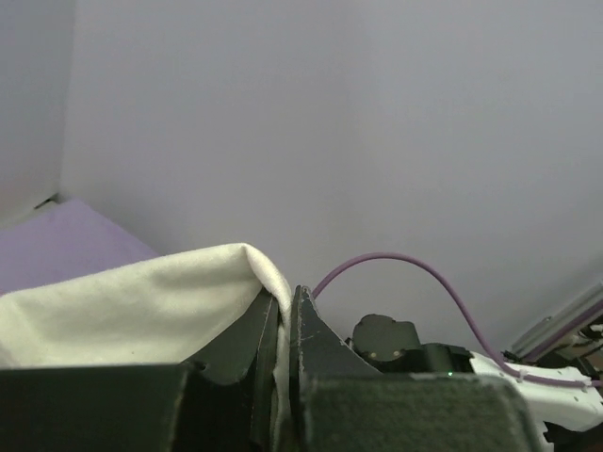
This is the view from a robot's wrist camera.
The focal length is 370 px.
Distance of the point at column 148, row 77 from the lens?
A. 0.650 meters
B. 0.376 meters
A.
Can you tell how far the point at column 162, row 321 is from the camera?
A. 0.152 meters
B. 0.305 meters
A.
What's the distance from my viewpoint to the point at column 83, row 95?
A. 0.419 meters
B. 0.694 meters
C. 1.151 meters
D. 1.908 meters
B.
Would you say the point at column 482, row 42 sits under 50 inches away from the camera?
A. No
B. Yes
B.
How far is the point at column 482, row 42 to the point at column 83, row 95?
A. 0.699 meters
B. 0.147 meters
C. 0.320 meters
A.
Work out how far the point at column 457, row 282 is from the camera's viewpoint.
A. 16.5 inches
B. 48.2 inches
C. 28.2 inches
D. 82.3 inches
C.
